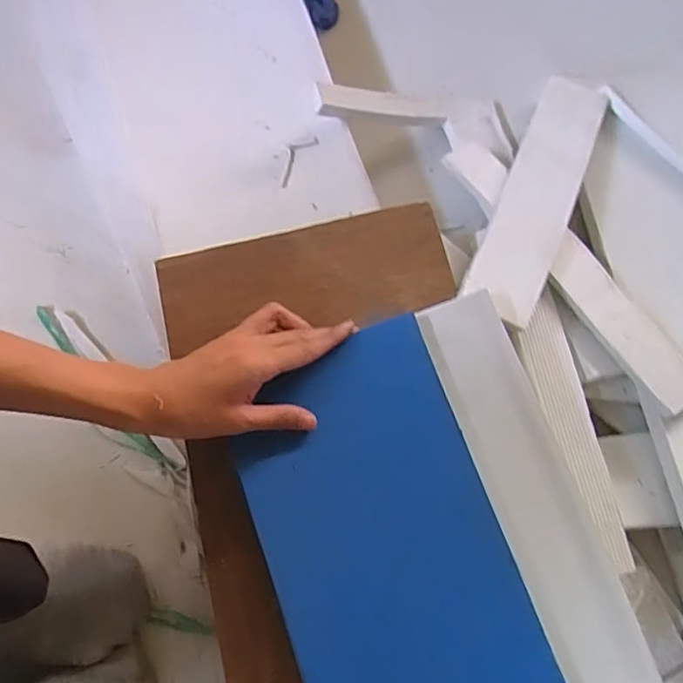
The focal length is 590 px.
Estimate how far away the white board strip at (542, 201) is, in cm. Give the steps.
Edge pixels: (592, 87), (498, 313)
Actual size ≈ 21.3 cm
Size in the image = √((592 − 498)² + (313 − 87)²) = 245 px
Depth = focal length × actual size ÷ size in the image = 590 × 21.3 ÷ 245 = 51.3 cm
